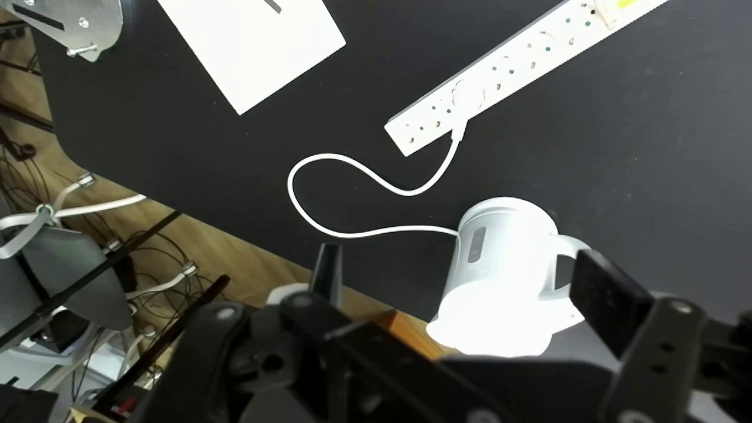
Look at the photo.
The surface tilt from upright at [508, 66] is 86 deg.
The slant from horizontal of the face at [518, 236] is 88 deg.
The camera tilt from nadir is 38 deg.
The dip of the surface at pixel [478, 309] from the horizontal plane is 10 deg.
